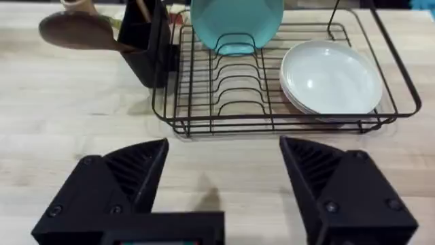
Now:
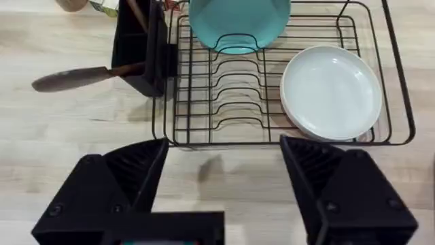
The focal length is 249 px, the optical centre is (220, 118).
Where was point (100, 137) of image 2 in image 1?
[99, 130]
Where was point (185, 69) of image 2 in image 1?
[186, 67]
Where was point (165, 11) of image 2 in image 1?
[169, 22]
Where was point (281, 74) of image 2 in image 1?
[279, 67]
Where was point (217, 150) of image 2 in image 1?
[218, 140]
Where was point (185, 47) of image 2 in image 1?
[186, 49]
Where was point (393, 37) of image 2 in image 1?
[382, 26]
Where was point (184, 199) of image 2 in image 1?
[184, 190]
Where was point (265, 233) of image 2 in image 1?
[275, 226]
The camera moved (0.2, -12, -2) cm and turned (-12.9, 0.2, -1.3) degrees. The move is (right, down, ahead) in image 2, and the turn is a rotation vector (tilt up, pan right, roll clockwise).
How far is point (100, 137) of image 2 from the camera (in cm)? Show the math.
Match in image 1: (99, 130)
Lens distortion: small
With the camera's turn undone = (99, 130) rotated by (12.9, -0.2, 1.3) degrees = (96, 71)
Parallax in y = 71 - 137 = -66 px
Pixels from centre = 71 - 118 = -47 px
Depth = (focal length · move down - pixels from centre · move ahead) / parallax = (249 · (-12) - (-47) · (-2)) / (-66) = (-2988 - 94) / (-66) = -3082 / (-66) = 46.7 cm
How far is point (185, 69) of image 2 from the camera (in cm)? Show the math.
Match in image 1: (186, 67)
Lens distortion: small
With the camera's turn undone = (186, 67) rotated by (12.9, -0.2, 1.3) degrees = (184, 4)
Parallax in y = 4 - 69 = -65 px
Pixels from centre = 4 - 118 = -114 px
Depth = (focal length · move down - pixels from centre · move ahead) / parallax = (249 · (-12) - (-114) · (-2)) / (-65) = (-2988 - 228) / (-65) = -3216 / (-65) = 49.5 cm
